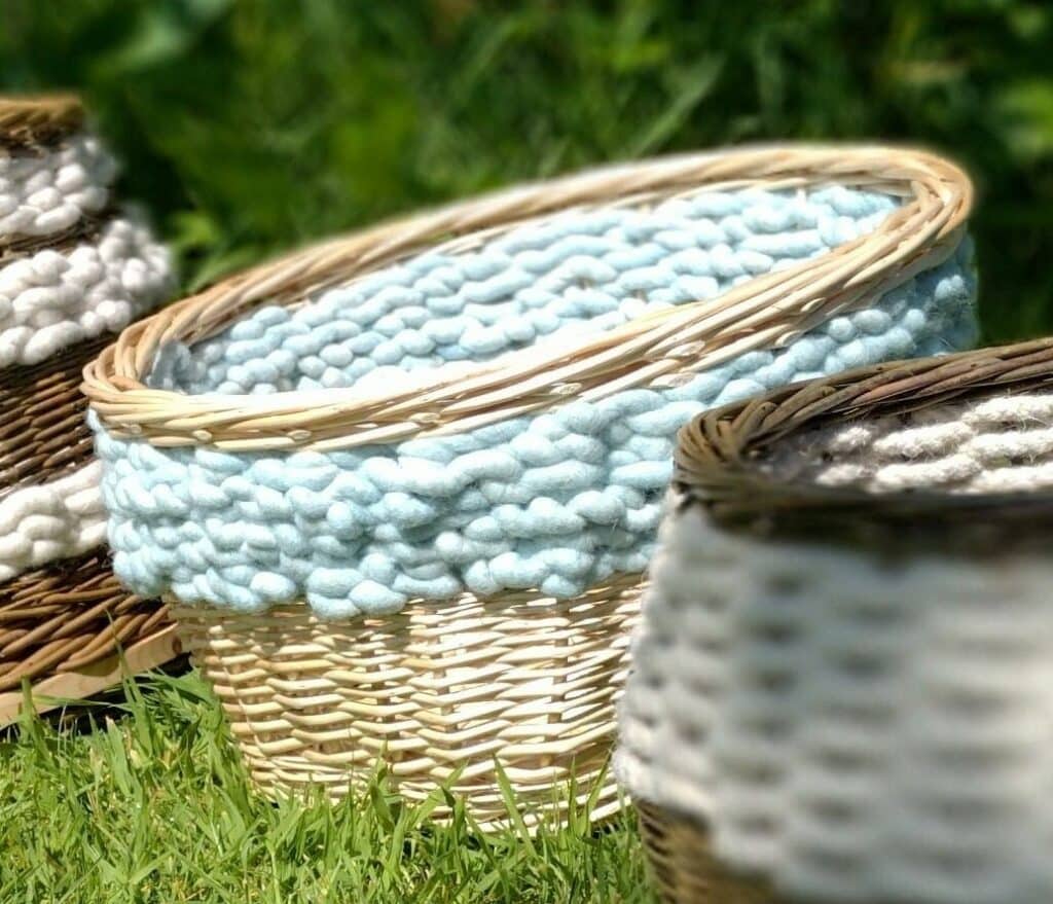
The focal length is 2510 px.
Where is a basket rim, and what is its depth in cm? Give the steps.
Location: (557, 359)
Edges: (96, 410), (968, 202)
Size in the image = √((968 − 96)² + (410 − 202)²) = 896 px
Actual size ≈ 42.1 cm
Distance from the camera = focal length × actual size / size in the image = 2510 × 42.1 / 896 = 117.9 cm
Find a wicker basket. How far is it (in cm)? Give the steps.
Location: (476, 635)
Edges: (205, 673), (918, 154)
Size in the image = √((918 − 205)² + (673 − 154)²) = 882 px
Actual size ≈ 41.9 cm
Distance from the camera = focal length × actual size / size in the image = 2510 × 41.9 / 882 = 119.2 cm
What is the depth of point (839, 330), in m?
1.179
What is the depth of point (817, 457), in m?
1.088
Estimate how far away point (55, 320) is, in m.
1.324
